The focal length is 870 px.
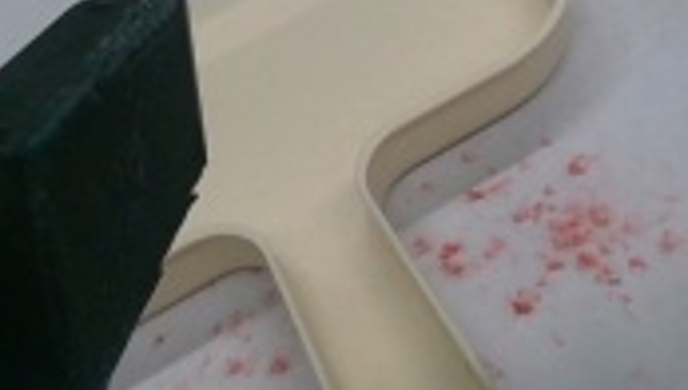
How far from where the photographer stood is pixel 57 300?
0.265 ft

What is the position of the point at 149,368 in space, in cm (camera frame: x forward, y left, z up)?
(20.1, 4.1, -3.7)

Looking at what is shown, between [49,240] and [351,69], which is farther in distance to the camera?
[351,69]

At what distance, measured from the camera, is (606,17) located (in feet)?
0.719

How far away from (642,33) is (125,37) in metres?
0.158

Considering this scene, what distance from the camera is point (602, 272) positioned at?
0.179 m

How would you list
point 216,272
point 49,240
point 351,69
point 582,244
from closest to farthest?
1. point 49,240
2. point 582,244
3. point 216,272
4. point 351,69

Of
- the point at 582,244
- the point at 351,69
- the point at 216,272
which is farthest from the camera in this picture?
the point at 351,69

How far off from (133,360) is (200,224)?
35mm

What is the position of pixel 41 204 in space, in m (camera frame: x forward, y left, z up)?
(0.076, 0.025, -0.001)

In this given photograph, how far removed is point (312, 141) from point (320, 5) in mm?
51

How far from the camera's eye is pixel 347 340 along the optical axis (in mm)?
189

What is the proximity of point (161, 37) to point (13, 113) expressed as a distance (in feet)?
0.075

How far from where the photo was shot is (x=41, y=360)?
8.3 centimetres

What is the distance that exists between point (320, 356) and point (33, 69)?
0.360 ft

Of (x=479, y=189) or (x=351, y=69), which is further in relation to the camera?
(x=351, y=69)

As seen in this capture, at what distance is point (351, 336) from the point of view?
0.622ft

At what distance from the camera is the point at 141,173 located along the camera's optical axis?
0.095 m

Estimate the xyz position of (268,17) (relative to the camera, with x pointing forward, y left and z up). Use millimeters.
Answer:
(256, 22, 53)

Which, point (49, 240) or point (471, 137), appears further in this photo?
point (471, 137)

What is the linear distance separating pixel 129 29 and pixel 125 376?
0.123 m

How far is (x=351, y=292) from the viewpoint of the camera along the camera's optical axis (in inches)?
7.69

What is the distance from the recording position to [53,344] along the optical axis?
0.269 feet
